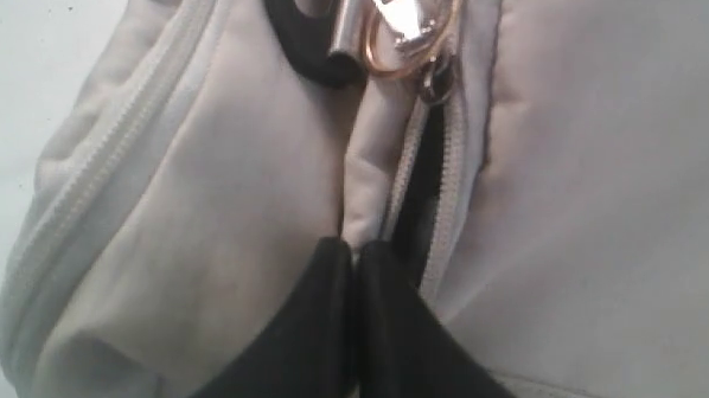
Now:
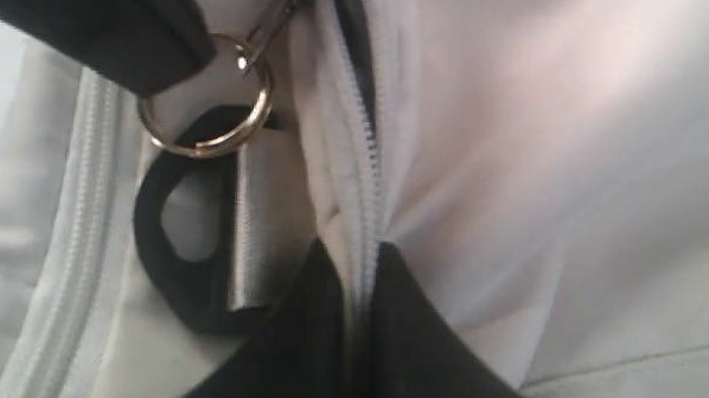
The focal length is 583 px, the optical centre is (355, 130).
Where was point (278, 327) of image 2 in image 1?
on the gripper
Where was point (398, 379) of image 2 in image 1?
on the gripper
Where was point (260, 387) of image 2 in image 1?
on the gripper
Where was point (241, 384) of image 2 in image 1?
on the gripper
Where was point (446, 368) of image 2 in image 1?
on the gripper
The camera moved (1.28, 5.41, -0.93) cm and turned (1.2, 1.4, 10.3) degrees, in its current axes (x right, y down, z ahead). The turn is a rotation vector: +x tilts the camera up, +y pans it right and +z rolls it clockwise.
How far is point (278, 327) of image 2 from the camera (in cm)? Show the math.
In image 1: it moves with the camera, so can't triangulate
Estimated depth ≈ 8.3 cm
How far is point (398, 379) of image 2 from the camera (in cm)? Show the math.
In image 1: it moves with the camera, so can't triangulate
Estimated depth ≈ 7.2 cm
